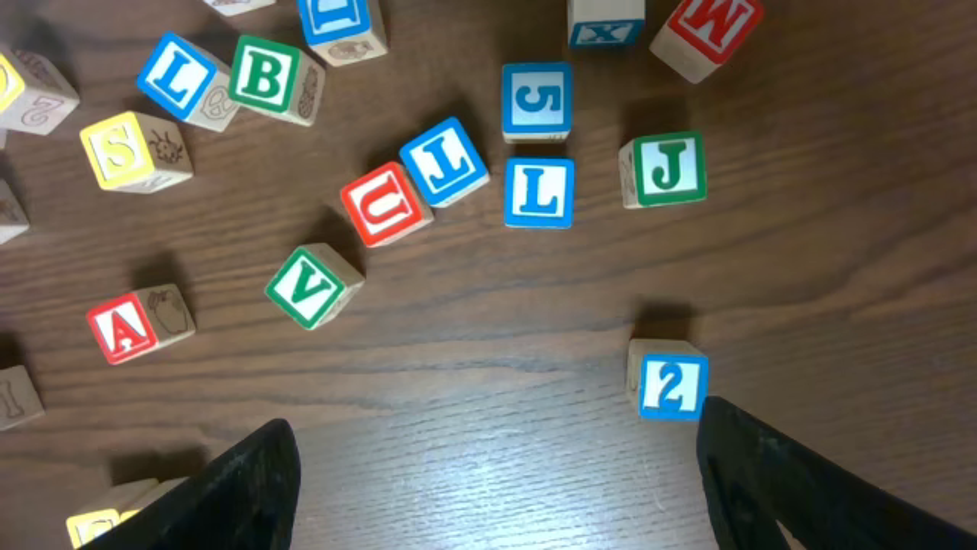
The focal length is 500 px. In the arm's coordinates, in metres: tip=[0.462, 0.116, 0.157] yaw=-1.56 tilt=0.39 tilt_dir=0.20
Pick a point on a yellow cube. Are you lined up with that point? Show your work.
Yellow cube: pixel (133, 144)
Where the gripper would land: (509, 326)
Error right in the image ≈ -0.175 m
Error up in the image ≈ 0.088 m
Image right, in the arm's axes = (cos(yaw), sin(yaw)) = (cos(-1.56), sin(-1.56)) = (0.011, -1.000)
Image up, in the arm's axes = (-sin(yaw), cos(yaw)) = (1.000, 0.011)
Move = error right * image right + error up * image up = -0.175 * (0.011, -1.000) + 0.088 * (1.000, 0.011) = (0.086, 0.176) m
Target = tip + move = (0.462, 0.116) + (0.086, 0.176) = (0.548, 0.292) m
Distance to move = sqrt(0.086^2 + 0.176^2) = 0.196 m
Lined up (within 0.02 m)? 0.196 >= 0.02, so no
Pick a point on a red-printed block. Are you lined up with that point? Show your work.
Red-printed block: pixel (388, 211)
Where the gripper would land: (509, 326)
Error right in the image ≈ -0.053 m
Error up in the image ≈ 0.057 m
Image right, in the arm's axes = (cos(yaw), sin(yaw)) = (cos(-1.56), sin(-1.56)) = (0.011, -1.000)
Image up, in the arm's axes = (-sin(yaw), cos(yaw)) = (1.000, 0.011)
Move = error right * image right + error up * image up = -0.053 * (0.011, -1.000) + 0.057 * (1.000, 0.011) = (0.056, 0.054) m
Target = tip + move = (0.462, 0.116) + (0.056, 0.054) = (0.518, 0.170) m
Distance to move = sqrt(0.056^2 + 0.054^2) = 0.078 m
Lined up (within 0.02 m)? 0.078 >= 0.02, so no
